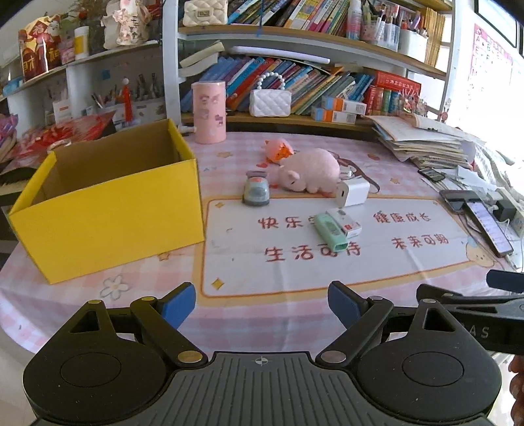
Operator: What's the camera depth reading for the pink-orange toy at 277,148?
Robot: 494 mm
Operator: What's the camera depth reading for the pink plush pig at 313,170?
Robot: 396 mm
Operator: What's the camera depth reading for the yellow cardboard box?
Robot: 227 mm
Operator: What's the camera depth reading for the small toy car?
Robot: 379 mm
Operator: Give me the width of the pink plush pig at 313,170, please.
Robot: 107 mm
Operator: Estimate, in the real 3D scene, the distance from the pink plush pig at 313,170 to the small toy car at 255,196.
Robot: 108 mm
